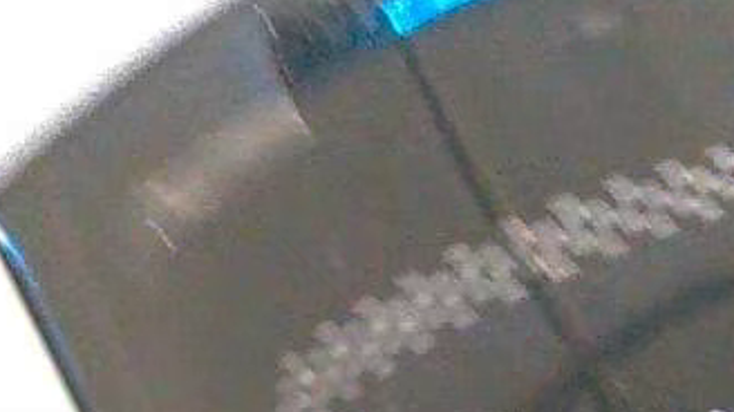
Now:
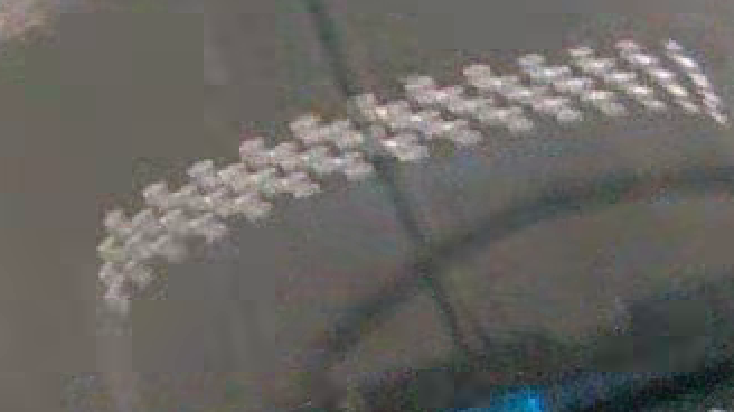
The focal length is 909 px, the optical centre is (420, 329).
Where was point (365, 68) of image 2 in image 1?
[508, 194]
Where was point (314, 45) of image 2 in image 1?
[459, 182]
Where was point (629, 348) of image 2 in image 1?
out of view
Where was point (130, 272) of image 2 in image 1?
[308, 408]
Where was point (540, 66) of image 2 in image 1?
[677, 170]
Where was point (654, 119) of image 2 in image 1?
out of view
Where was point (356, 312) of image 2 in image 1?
out of view
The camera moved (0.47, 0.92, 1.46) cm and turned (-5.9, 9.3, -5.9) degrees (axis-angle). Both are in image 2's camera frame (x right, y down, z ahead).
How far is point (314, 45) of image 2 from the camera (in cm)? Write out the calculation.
In image 1: (459, 182)
Lens distortion: small
Corrected for the turn = (459, 182) rotated by (5.9, -9.3, 5.9) degrees = (331, 80)
Shift in y = 80 - 45 = 35 px
Pixels from centre = 80 - 329 = -249 px
Depth = (focal length * move down - pixels from centre * move ahead) / shift = (909 * 0.92 - (-249) * 1.46) / 35 = (836.28 - (-363.54)) / 35 = 1199.82 / 35 = 34.3 cm
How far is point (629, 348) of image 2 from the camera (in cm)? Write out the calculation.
In image 1: out of view, so can't triangulate
Estimated depth ~ 39.3 cm
